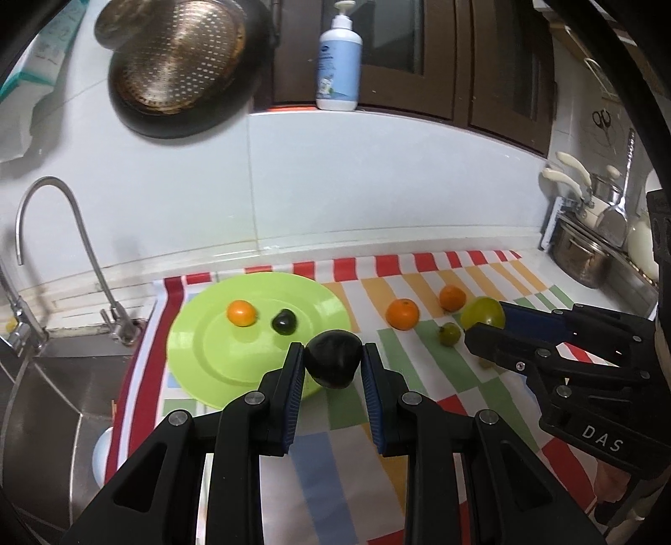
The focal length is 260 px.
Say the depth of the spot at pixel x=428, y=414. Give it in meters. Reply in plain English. Around 0.069 metres.
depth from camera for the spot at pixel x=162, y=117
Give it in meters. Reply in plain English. It's roughly 0.204 metres from the lens.
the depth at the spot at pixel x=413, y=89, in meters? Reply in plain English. The depth is 0.342 metres.
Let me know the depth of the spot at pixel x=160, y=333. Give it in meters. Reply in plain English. Roughly 0.289 metres from the viewpoint.
